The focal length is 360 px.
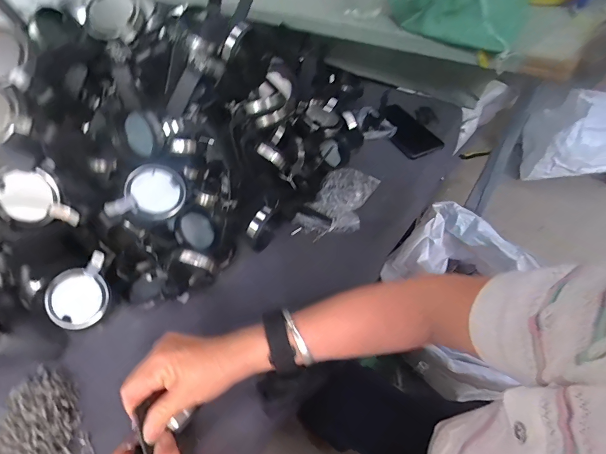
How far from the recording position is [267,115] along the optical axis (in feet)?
1.761

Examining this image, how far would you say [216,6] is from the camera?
580 millimetres

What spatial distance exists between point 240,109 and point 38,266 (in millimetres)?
340

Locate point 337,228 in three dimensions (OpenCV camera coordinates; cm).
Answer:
(5.4, 0.3, 55.5)

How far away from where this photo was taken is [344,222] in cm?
56.0

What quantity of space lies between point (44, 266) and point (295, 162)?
37.2 cm

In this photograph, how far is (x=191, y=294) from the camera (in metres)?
0.495

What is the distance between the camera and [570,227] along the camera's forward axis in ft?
4.477

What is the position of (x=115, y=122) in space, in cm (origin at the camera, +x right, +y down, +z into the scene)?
(-24.8, -13.9, 47.6)

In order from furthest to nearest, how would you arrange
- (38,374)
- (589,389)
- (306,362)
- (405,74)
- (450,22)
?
(405,74)
(450,22)
(38,374)
(306,362)
(589,389)

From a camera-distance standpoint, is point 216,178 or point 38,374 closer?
point 38,374

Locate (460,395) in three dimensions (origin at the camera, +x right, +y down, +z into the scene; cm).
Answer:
(33.1, 35.5, 75.8)

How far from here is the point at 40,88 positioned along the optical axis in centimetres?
42.3

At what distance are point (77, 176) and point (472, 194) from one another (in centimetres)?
132.3

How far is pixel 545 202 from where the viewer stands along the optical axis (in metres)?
1.324

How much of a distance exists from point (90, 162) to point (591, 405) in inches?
21.80

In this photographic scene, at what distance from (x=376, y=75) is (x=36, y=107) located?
670 millimetres

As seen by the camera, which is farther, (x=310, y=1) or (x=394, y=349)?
(x=310, y=1)

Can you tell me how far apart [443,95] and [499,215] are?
81.2 cm

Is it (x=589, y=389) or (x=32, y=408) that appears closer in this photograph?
(x=589, y=389)

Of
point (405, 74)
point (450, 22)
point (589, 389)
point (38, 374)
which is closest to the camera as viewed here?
point (589, 389)

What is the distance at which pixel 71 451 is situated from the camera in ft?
1.260

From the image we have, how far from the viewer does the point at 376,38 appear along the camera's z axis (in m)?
0.627
